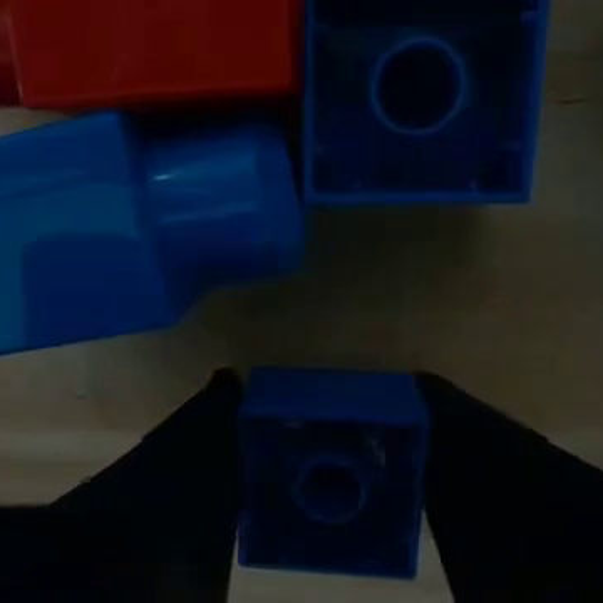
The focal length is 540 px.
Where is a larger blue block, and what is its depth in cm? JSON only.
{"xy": [79, 220], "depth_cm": 7.2}
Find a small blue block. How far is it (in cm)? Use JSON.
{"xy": [421, 66], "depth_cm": 7.3}
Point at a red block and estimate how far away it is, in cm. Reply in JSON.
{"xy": [34, 52], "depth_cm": 6.5}
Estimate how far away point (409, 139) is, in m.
0.074
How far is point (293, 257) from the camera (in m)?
0.076
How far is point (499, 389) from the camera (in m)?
0.104
